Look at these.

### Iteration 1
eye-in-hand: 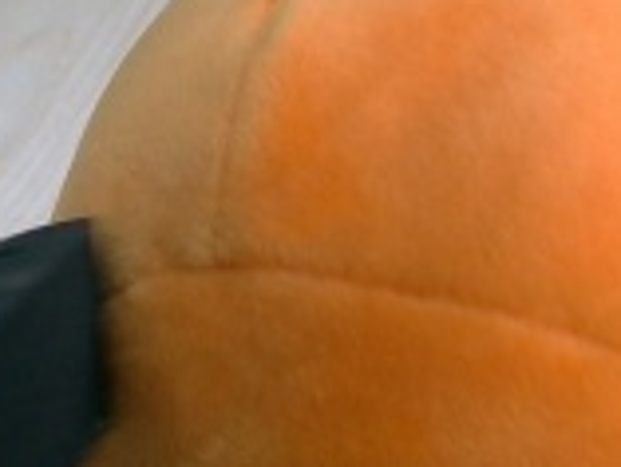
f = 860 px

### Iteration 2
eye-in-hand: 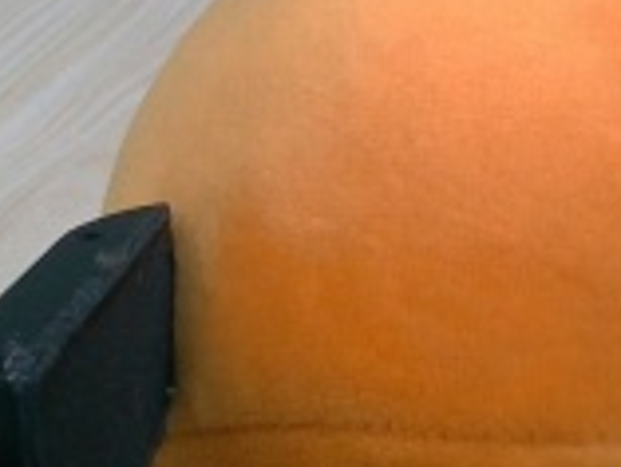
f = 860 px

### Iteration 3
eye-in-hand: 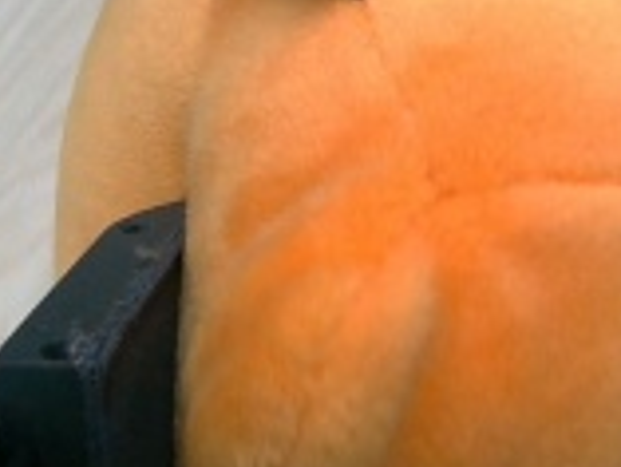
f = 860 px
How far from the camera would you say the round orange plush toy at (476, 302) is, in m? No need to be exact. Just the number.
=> 0.06
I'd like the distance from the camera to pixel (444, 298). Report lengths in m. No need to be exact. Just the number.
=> 0.06
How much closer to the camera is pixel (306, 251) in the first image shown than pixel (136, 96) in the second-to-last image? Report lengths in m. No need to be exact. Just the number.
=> 0.16
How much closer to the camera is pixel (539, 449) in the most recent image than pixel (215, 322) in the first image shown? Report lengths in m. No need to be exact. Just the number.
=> 0.02
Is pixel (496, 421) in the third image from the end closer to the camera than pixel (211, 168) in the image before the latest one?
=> Yes.
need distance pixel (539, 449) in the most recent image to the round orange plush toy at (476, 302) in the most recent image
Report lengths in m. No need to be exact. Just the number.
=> 0.01
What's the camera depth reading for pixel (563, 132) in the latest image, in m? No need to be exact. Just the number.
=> 0.07
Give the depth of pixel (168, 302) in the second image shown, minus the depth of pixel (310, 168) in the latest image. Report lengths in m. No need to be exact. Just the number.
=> 0.02
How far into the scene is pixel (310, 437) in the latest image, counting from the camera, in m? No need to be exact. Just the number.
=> 0.06
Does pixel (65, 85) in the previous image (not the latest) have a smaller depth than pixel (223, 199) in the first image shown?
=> No.
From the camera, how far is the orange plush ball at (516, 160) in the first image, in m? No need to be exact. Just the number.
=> 0.07
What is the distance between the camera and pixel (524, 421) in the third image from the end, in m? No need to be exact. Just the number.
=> 0.07
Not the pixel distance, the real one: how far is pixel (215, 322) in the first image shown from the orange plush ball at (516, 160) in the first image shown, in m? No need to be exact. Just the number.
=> 0.03
